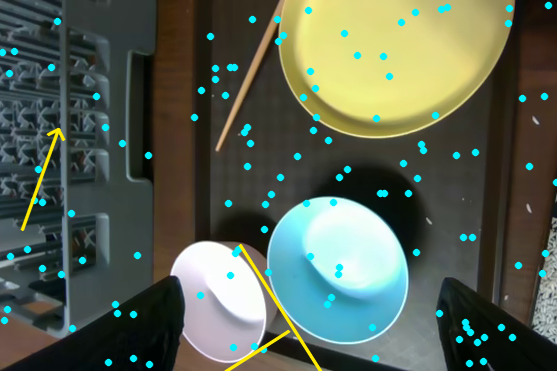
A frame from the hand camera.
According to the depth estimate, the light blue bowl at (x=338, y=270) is three hundred fourteen millimetres from the camera.
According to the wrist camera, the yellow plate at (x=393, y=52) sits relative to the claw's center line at fifty-six millimetres up.
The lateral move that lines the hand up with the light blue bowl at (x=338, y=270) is twenty-nine millimetres right.
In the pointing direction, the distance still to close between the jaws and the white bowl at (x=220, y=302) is two hundred fifteen millimetres.
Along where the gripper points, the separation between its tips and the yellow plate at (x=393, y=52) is two hundred thirty millimetres.
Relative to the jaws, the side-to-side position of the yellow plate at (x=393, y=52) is seventy-two millimetres right.
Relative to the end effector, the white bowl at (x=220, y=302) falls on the left.
